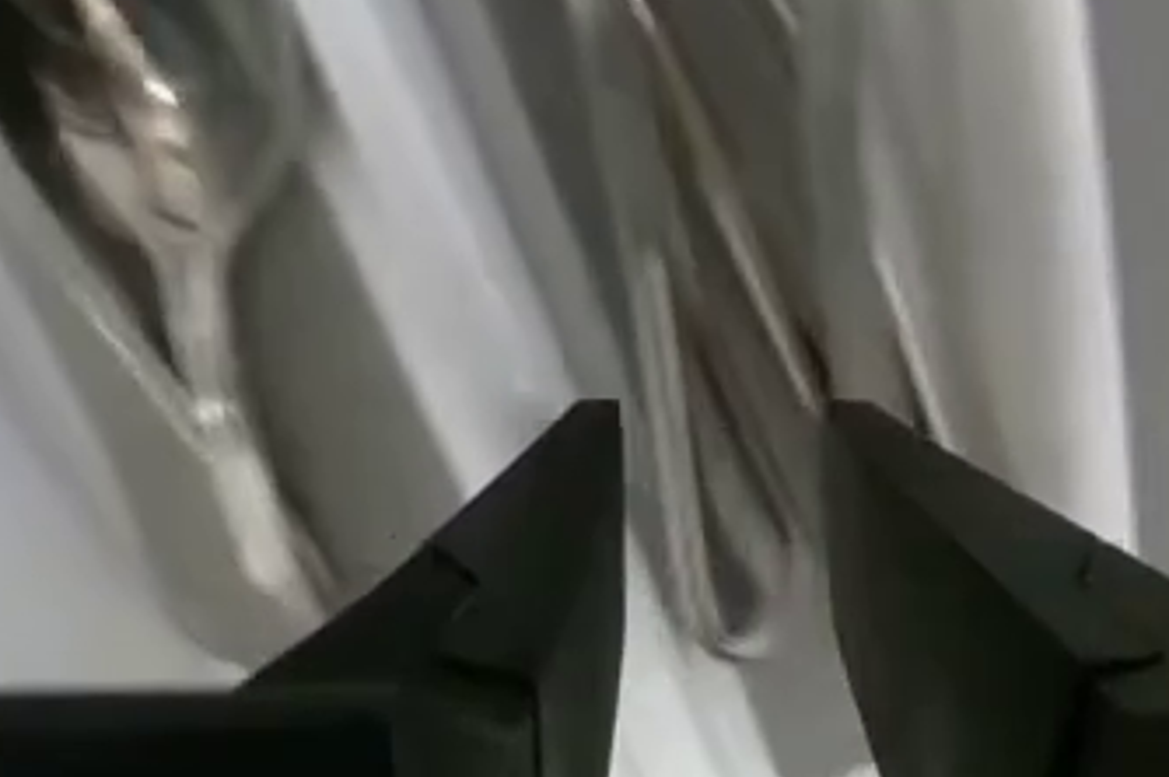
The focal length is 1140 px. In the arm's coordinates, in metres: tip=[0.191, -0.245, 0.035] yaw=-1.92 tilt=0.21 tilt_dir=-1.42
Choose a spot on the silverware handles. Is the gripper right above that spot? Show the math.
Silverware handles: pixel (691, 274)
Spot straight below the gripper: (668, 377)
Offset right in the image ≈ 0.002 m
Offset up in the image ≈ 0.012 m
Image right, in the arm's axes = (cos(yaw), sin(yaw)) = (cos(-1.92), sin(-1.92)) = (-0.342, -0.940)
Image up, in the arm's axes = (-sin(yaw), cos(yaw)) = (0.940, -0.342)
Move = offset right × image right + offset up × image up = 0.002 × (-0.342, -0.940) + 0.012 × (0.940, -0.342) = (0.011, -0.006) m
Goal = tip + move = (0.191, -0.245) + (0.011, -0.006) = (0.202, -0.251) m
Length of the move = √(0.011² + (-0.006)²) = 0.013 m
Lined up (within 0.02 m)? 0.013 < 0.02, so yes
